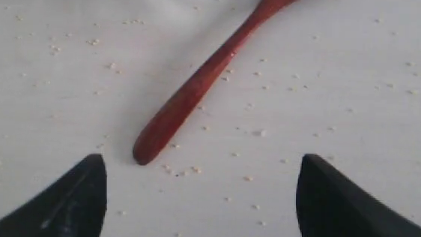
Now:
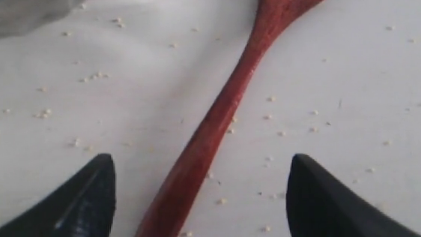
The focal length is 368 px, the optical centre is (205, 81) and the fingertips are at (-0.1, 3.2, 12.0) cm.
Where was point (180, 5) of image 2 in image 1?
out of view
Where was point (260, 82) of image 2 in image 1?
[256, 46]
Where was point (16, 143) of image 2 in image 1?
[70, 58]
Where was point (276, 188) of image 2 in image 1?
[251, 127]
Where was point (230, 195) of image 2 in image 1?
[213, 125]
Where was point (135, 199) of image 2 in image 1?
[143, 114]
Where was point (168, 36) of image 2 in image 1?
[195, 1]
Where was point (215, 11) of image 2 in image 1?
out of view
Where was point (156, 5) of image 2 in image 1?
out of view
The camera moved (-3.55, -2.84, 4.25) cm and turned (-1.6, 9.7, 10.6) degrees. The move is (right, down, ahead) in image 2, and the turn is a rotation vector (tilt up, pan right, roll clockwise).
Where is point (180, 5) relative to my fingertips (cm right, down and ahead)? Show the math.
In image 1: out of view, so can't triangulate
Estimated depth ≈ 18.0 cm
Right of the camera = (x − centre x) × depth ÷ focal length = (180 − 205) × 18.0 ÷ 368 = -1.2 cm
Down from the camera = (y − centre y) × depth ÷ focal length = (5 − 81) × 18.0 ÷ 368 = -3.7 cm
Offset = (right, down, depth) − fingertips = (-1.2, -3.7, 18.0) − (-0.1, 3.2, 12.0) = (-1.1, -6.9, 6.0) cm
Between the fingers? no
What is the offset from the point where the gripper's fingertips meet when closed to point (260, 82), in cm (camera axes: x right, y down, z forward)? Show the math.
In image 1: (256, 46)
Lens distortion: small
Corrected for the turn = (256, 46) rotated by (1.6, -9.7, -10.6) degrees = (186, 33)
Disparity in x = 186 − 260 = -74 px
Pixels from centre = 186 − 205 = -19 px
Depth = (focal length × move right − pixels from centre × move ahead) ÷ disparity = (368 × (-3.55) − (-19) × 4.25) ÷ (-74) = (-1306.4 − (-80.75)) ÷ (-74) = -1225.65 ÷ (-74) = 16.6 cm
Right of the camera = (x − centre x) × depth ÷ focal length = (260 − 205) × 16.6 ÷ 368 = 2.5 cm
Down from the camera = (y − centre y) × depth ÷ focal length = (82 − 81) × 16.6 ÷ 368 = 0.0 cm
Offset = (right, down, depth) − fingertips = (2.5, 0.0, 16.6) − (-0.1, 3.2, 12.0) = (2.6, -3.2, 4.6) cm
Between the fingers? no
